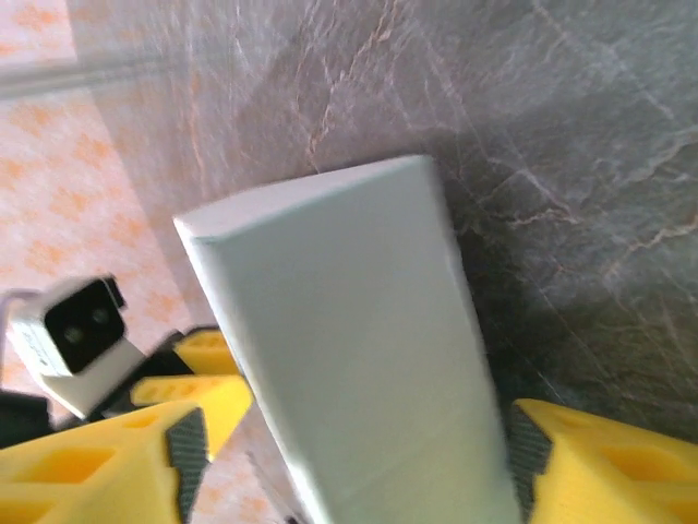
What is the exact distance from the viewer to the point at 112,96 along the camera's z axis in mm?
482

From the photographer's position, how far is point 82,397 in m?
0.24

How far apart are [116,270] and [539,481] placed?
773 mm

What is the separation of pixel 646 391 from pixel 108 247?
787 millimetres

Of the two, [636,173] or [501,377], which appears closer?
[636,173]

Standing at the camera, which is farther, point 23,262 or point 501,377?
point 23,262

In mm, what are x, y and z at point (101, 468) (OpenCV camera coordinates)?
(-38, 31, 63)

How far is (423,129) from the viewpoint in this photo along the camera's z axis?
0.338 feet

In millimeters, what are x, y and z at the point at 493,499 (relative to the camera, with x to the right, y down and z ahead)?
(34, 59, 103)

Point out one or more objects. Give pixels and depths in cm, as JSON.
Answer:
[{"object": "box", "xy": [360, 349], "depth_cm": 8.6}]

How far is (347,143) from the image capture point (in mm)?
132

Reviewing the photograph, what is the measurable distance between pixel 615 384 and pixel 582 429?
0.059 ft

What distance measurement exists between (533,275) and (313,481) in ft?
0.21

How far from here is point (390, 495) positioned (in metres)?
0.09

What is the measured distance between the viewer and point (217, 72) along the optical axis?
19.7 cm

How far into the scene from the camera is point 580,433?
73 millimetres

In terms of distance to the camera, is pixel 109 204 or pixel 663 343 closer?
pixel 663 343

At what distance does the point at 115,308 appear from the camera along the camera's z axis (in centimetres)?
25.2
